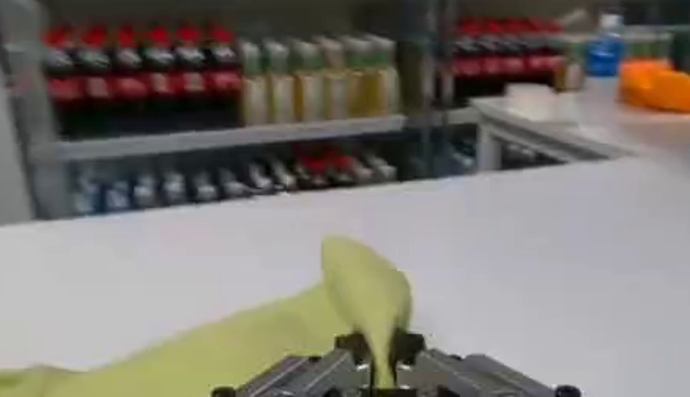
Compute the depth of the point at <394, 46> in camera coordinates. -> The point at <394, 46> sits about 4.7 ft away.
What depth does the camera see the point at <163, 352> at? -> It's about 1.1 ft away.
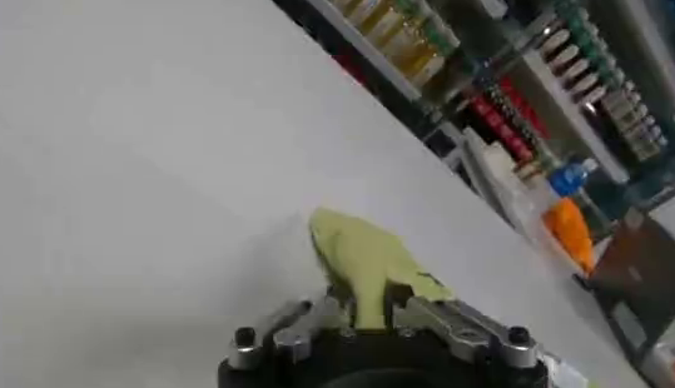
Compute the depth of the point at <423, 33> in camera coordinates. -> The point at <423, 33> sits about 4.2 ft away.
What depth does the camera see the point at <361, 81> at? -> It's about 4.6 ft away.
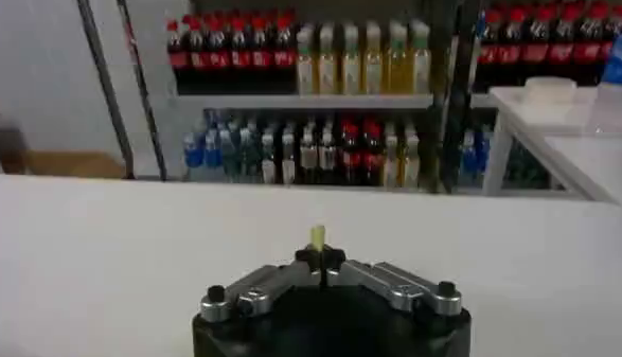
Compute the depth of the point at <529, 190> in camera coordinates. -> The point at <529, 190> sits about 3.7 ft away.
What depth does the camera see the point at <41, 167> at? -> It's about 7.0 ft away.
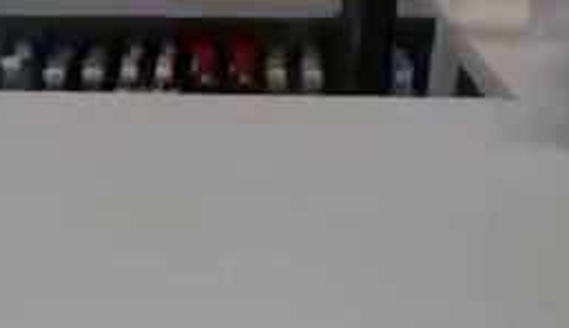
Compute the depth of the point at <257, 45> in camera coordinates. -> The point at <257, 45> sits about 4.9 ft away.
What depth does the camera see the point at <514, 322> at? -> It's about 1.3 ft away.
